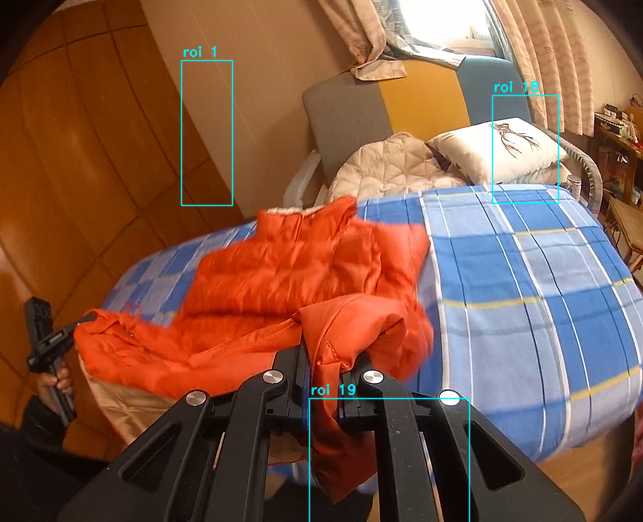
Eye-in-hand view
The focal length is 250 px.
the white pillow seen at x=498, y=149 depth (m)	0.599
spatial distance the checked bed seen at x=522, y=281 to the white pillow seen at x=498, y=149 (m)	0.585
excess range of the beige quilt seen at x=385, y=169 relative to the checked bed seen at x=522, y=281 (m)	0.597
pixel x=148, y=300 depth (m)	0.649
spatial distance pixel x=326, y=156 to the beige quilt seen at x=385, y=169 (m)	0.346
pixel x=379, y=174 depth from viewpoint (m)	0.896
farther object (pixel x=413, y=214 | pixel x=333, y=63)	pixel x=333, y=63
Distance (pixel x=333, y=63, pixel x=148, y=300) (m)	1.414
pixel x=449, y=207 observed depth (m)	0.474
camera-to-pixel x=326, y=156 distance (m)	1.103
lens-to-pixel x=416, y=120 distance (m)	0.901
